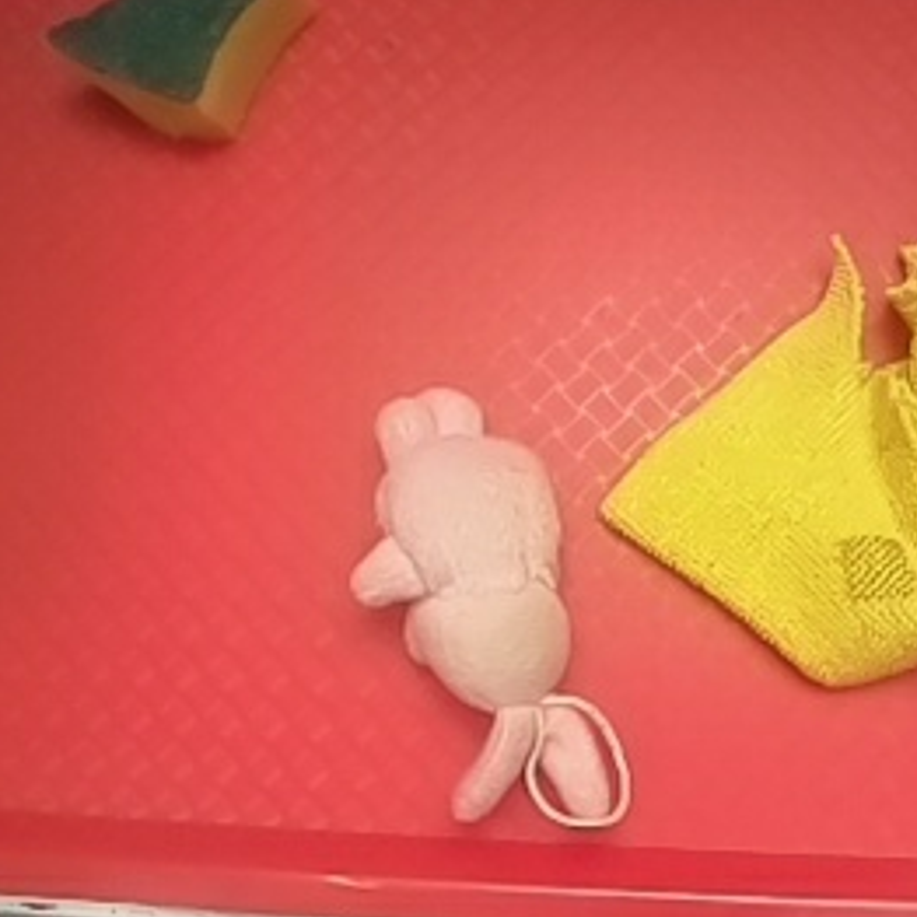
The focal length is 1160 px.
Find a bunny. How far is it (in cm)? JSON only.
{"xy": [470, 572], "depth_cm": 28.3}
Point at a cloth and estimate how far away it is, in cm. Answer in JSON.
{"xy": [845, 491], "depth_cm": 29.8}
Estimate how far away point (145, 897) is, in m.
0.28
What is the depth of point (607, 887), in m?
0.28
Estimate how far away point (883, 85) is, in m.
0.32
